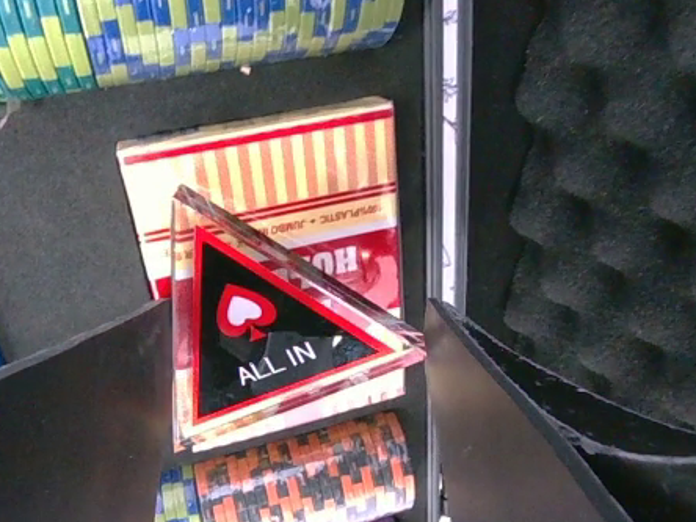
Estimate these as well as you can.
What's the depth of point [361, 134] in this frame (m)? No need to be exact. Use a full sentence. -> The camera is separated from point [361, 134] by 0.15 metres.
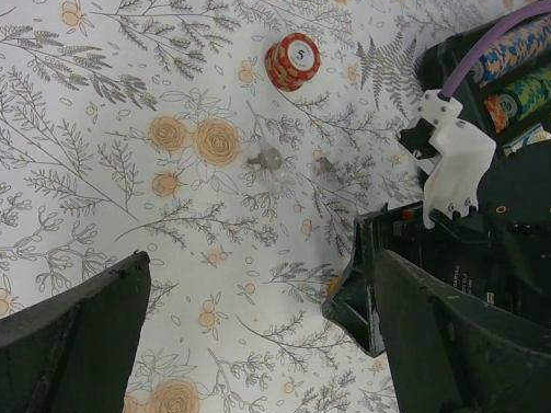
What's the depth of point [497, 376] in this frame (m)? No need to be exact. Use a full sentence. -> The camera is separated from point [497, 376] by 0.07 metres.
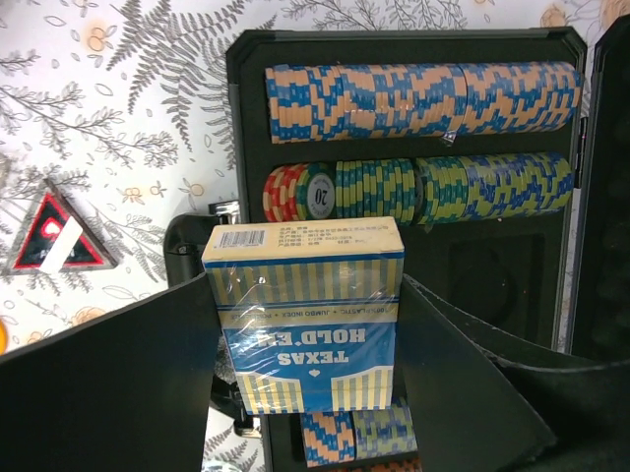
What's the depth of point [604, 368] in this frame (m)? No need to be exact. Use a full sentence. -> The camera is separated from point [604, 368] by 0.04 metres.
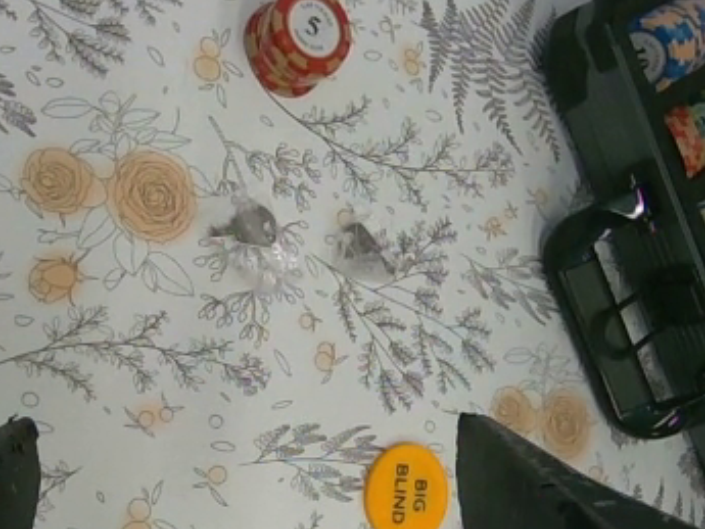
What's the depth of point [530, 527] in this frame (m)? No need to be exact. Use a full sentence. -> The camera is separated from point [530, 527] by 0.11 metres.
